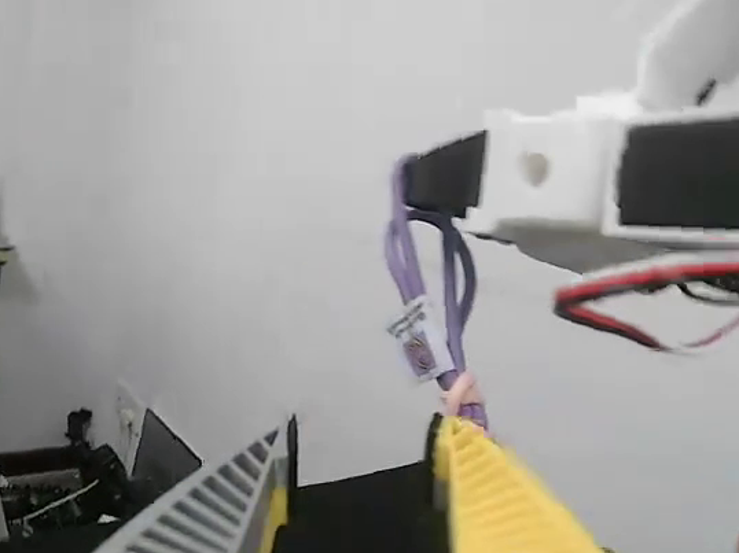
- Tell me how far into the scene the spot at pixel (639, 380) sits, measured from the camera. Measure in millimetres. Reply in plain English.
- The spot at pixel (639, 380) sits 675 mm from the camera.
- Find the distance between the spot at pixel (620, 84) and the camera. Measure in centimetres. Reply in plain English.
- The camera sees the spot at pixel (620, 84) at a depth of 69.7 cm.
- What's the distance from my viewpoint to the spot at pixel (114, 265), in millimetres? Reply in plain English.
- The depth of the spot at pixel (114, 265) is 1676 mm.
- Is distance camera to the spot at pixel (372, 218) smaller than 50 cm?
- No.
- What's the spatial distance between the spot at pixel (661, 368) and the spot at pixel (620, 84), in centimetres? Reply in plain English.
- A string stretched from the spot at pixel (661, 368) to the spot at pixel (620, 84) would measure 30.6 cm.
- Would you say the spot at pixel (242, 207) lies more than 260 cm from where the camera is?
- No.
